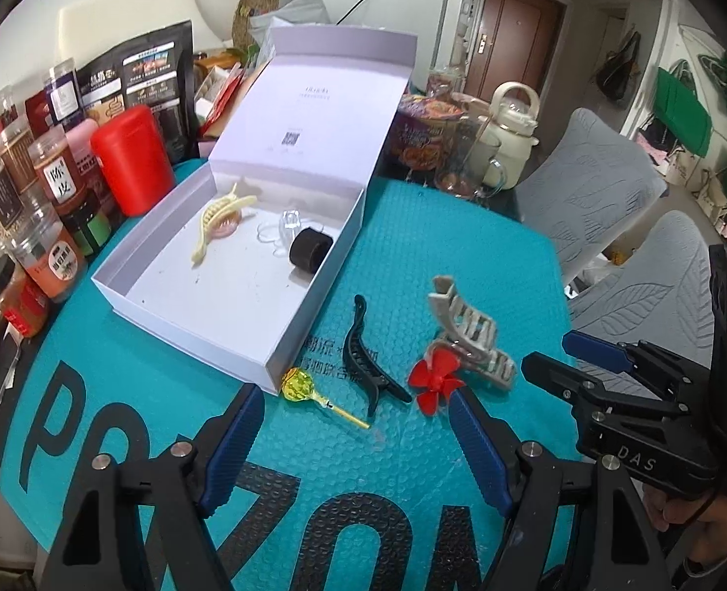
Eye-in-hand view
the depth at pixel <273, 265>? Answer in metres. 0.308
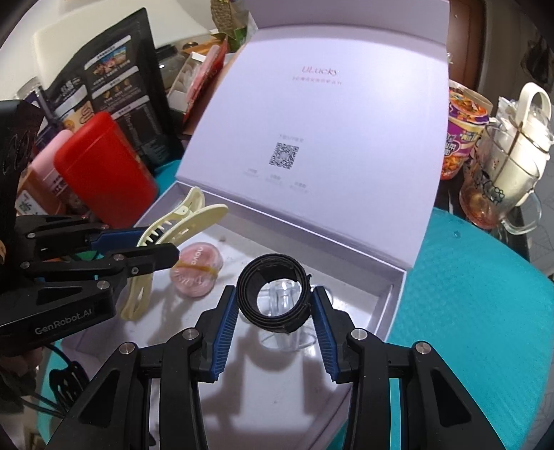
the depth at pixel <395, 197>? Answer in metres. 0.125
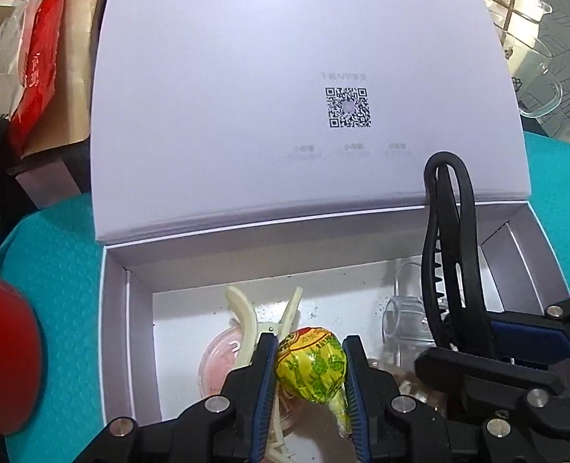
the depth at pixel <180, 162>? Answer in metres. 0.120
